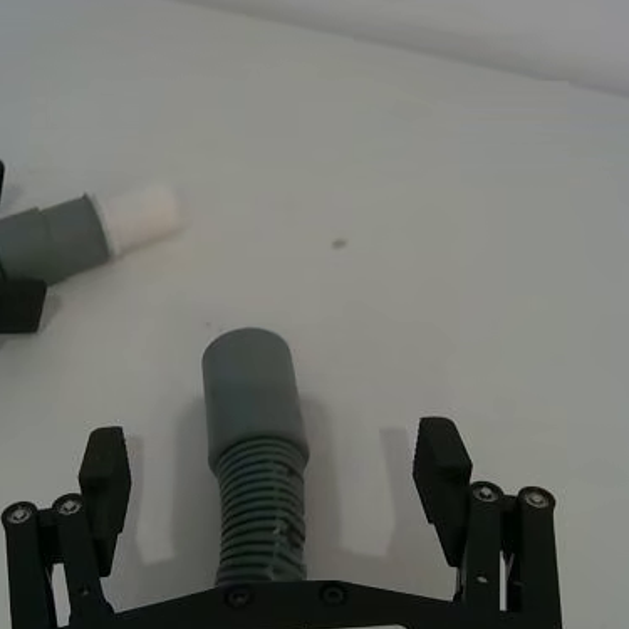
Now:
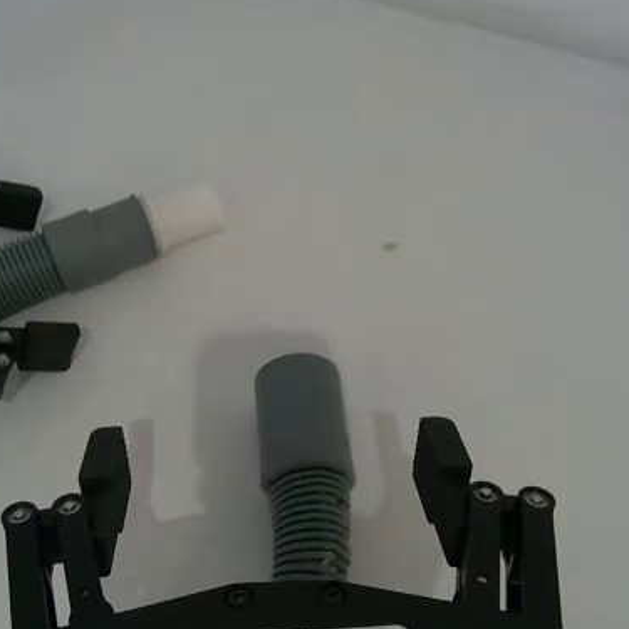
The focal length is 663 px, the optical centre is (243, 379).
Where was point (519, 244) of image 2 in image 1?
[473, 240]
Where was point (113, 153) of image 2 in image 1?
[68, 163]
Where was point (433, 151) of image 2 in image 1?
[387, 158]
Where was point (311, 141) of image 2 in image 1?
[266, 150]
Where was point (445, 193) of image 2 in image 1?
[399, 195]
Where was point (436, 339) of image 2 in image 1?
[392, 330]
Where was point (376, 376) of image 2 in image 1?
[331, 367]
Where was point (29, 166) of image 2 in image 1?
out of view
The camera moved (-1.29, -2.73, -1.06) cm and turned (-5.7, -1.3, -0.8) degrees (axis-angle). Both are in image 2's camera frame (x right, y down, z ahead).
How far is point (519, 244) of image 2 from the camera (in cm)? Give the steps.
In image 1: (473, 240)
Lens distortion: small
Corrected for the turn = (473, 240) rotated by (5.7, 1.3, 0.8) degrees = (499, 171)
Disparity in y = 171 - 244 = -73 px
Pixels from centre = 171 - 379 = -208 px
Depth = (focal length * move down - pixels from centre * move ahead) / disparity = (663 * (-2.73) - (-208) * (-1.06)) / (-73) = (-1809.99 - 220.48) / (-73) = -2030.47 / (-73) = 27.8 cm
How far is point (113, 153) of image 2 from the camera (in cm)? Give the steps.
In image 1: (68, 163)
Lens distortion: small
Corrected for the turn = (68, 163) rotated by (5.7, 1.3, 0.8) degrees = (81, 86)
Disparity in y = 86 - 153 = -67 px
Pixels from centre = 86 - 379 = -293 px
Depth = (focal length * move down - pixels from centre * move ahead) / disparity = (663 * (-2.73) - (-293) * (-1.06)) / (-67) = (-1809.99 - 310.58) / (-67) = -2120.57 / (-67) = 31.7 cm
